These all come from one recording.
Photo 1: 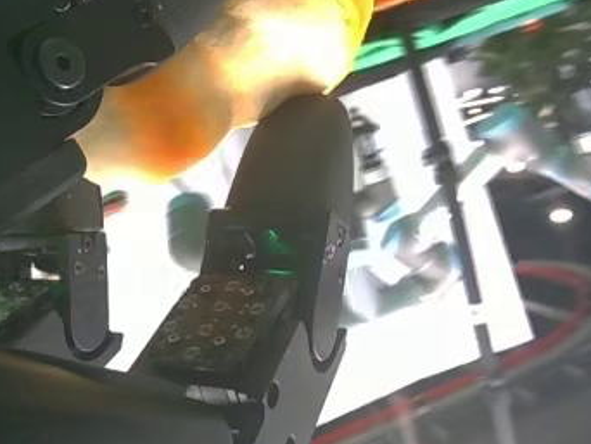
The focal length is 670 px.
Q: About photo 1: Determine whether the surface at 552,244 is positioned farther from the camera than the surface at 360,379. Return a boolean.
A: true
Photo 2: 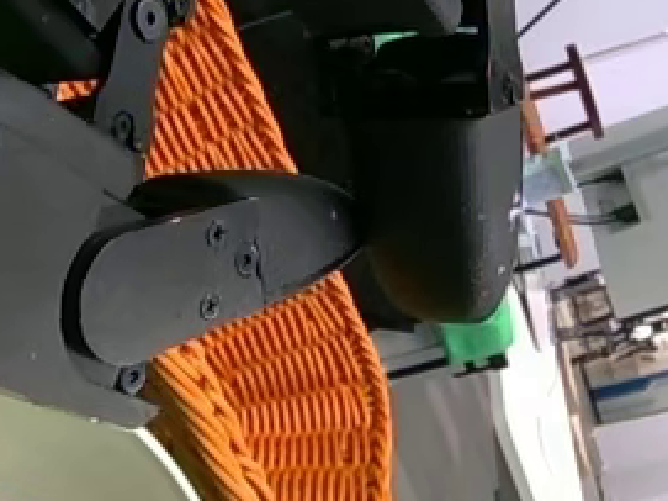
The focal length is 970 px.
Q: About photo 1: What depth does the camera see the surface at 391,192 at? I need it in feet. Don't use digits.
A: five feet
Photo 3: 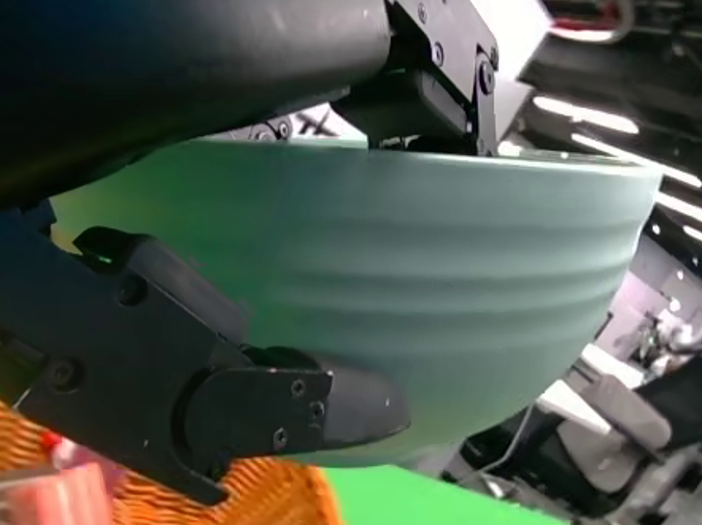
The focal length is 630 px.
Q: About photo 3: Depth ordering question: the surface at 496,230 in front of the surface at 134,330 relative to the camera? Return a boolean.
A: false
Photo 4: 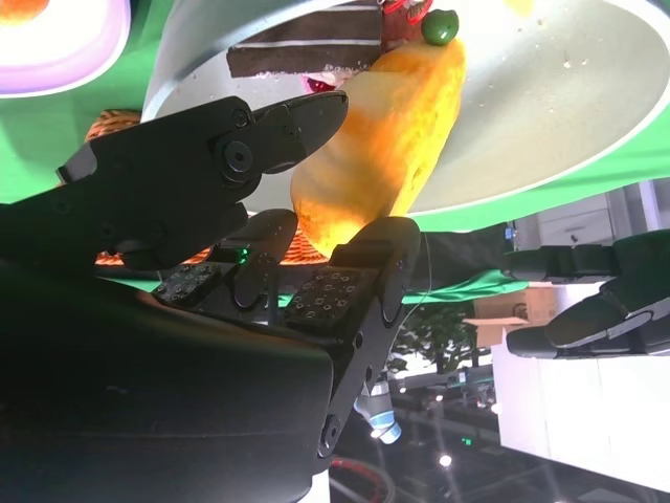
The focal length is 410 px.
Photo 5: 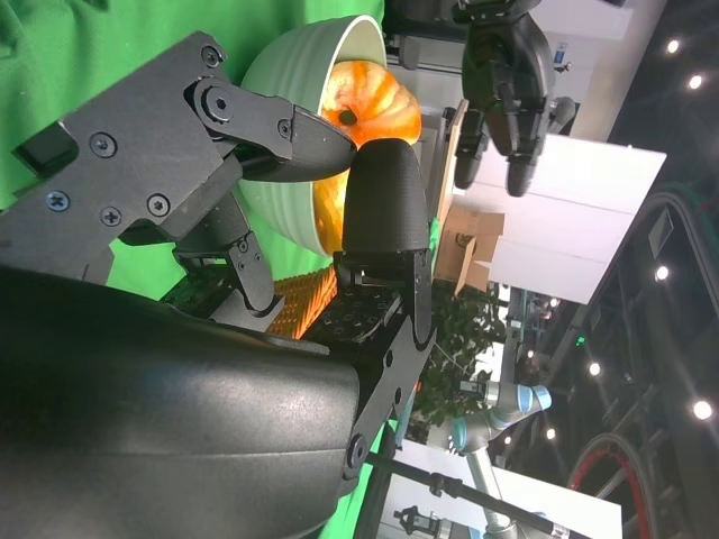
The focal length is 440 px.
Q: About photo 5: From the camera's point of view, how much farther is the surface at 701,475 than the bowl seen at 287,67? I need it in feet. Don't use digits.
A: nine feet
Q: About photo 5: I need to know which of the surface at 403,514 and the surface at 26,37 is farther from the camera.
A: the surface at 403,514
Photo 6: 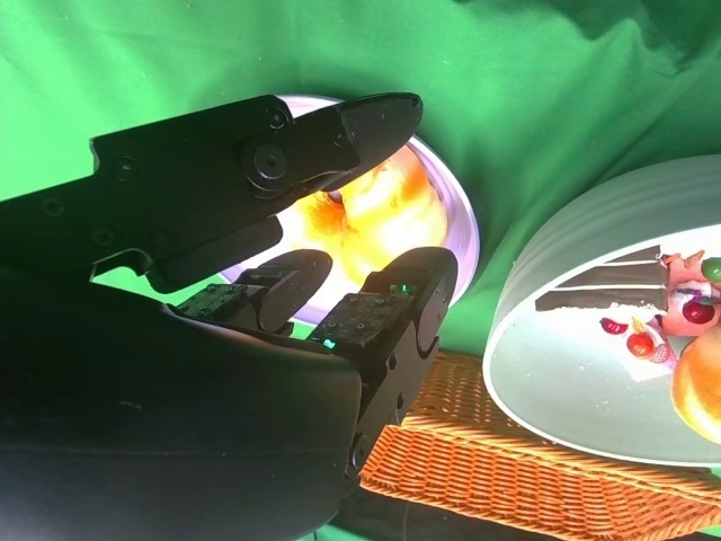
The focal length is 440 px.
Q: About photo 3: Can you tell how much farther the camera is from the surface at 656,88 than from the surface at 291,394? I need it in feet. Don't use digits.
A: fifteen feet
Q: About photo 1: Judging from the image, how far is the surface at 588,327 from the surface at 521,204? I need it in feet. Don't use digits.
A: four feet
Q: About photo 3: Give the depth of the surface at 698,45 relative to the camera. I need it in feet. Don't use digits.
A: fourteen feet
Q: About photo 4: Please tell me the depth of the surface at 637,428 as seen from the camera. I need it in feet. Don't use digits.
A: seven feet
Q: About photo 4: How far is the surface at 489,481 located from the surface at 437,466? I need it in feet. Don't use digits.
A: two feet
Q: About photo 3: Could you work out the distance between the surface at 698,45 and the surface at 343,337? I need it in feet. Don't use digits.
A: sixteen feet
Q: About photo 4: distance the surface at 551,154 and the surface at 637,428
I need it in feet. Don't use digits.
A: eight feet
